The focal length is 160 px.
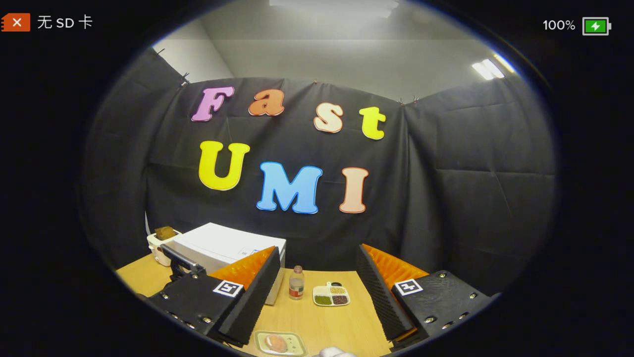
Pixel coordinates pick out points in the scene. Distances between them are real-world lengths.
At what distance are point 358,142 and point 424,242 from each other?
2.675ft

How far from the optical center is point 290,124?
36.49 inches

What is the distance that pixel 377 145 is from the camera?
1.018m

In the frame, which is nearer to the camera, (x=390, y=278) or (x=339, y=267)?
(x=390, y=278)

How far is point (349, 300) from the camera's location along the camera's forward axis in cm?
49.0

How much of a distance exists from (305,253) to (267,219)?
1.108 feet

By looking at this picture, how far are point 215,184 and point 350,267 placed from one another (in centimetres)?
107.5

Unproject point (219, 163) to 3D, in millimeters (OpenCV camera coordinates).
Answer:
(-607, -122, 844)

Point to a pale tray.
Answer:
(295, 343)

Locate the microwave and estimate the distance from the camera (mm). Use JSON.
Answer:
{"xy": [218, 245], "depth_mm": 472}

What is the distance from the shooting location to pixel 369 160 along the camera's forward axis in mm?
1002

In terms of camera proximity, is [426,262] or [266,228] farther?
[266,228]

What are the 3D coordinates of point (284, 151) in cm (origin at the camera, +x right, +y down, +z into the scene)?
(-19.8, -20.2, 92.2)

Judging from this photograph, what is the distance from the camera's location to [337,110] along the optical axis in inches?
38.55

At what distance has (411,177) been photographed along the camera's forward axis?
2.912 ft

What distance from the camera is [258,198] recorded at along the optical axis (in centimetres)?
90.5

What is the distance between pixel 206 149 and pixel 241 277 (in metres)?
1.023

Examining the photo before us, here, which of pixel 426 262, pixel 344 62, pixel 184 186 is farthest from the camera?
pixel 344 62

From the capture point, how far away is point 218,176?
84.9cm
